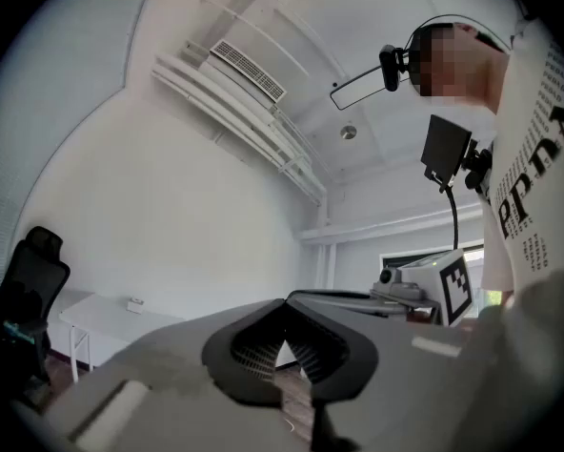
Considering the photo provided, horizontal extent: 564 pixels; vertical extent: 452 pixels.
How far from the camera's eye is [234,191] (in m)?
1.61

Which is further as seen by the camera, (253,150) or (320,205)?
(320,205)

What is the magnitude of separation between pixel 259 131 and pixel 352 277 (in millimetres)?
2200

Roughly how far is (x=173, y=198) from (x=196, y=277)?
30.01 inches

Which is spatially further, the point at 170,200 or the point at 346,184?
the point at 346,184

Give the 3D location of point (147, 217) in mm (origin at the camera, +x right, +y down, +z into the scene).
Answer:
(-1138, -64, 950)

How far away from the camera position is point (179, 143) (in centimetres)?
120.0

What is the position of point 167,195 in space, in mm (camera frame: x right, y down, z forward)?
(-1048, -280, 1092)

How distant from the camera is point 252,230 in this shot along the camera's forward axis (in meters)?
1.70

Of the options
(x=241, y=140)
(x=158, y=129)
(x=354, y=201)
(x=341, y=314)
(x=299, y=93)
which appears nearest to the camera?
(x=341, y=314)

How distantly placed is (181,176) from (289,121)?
1.44m

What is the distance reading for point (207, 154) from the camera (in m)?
1.42

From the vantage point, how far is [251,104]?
1212mm

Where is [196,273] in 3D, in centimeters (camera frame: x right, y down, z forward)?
(-78.4, 43.9, 118.1)

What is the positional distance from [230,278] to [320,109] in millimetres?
2313

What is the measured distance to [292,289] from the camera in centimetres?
198.7

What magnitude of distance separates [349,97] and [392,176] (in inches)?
56.70

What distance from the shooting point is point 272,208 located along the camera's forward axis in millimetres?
1990

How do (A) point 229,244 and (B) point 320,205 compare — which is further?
(B) point 320,205

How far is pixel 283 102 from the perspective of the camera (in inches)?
59.55

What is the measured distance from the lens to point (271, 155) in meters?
1.72

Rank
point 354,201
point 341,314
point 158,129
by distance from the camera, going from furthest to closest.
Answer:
point 354,201 > point 158,129 > point 341,314

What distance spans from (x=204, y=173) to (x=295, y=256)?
1.66m
